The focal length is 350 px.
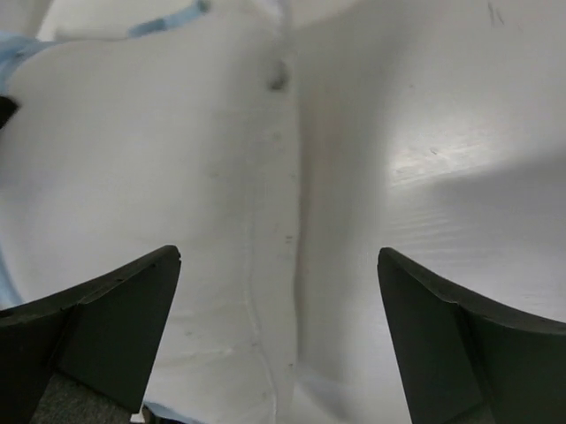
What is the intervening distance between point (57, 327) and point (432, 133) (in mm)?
226

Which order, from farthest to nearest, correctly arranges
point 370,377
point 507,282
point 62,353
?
point 370,377 > point 507,282 > point 62,353

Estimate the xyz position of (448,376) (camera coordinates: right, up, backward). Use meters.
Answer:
(0.038, -0.040, -0.083)

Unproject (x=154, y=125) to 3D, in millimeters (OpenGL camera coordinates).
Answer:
(-102, 63, -258)

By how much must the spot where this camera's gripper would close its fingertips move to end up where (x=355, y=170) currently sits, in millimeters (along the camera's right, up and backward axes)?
(57, 49, -122)

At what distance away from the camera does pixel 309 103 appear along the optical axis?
288 mm

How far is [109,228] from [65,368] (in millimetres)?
197

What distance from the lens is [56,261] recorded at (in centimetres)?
25.0

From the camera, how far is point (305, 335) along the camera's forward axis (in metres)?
0.34

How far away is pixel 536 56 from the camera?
188 millimetres

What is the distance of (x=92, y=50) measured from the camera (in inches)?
10.84

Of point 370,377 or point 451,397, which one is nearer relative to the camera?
point 451,397

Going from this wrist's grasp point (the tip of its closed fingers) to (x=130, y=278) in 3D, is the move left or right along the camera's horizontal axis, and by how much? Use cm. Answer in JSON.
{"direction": "left", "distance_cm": 4.3}

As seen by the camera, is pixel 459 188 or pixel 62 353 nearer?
pixel 62 353

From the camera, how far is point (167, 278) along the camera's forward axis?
13.6 centimetres

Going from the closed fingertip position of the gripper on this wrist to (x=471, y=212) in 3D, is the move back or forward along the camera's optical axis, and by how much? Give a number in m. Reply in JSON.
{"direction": "forward", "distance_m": 0.073}

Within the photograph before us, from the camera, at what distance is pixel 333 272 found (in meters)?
0.30

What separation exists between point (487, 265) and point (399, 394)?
0.444ft

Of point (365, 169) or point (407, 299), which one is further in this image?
point (365, 169)

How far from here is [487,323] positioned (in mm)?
69

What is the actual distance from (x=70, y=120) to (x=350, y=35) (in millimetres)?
216

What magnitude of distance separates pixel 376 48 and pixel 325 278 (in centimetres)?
19.1

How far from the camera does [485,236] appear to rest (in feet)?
0.72

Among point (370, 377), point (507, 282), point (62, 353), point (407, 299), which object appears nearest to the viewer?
point (62, 353)

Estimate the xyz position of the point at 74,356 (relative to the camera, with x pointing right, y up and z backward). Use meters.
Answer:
(-0.049, -0.034, -0.078)

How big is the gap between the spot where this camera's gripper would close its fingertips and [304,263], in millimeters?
178

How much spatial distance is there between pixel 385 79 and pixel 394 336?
0.603 ft
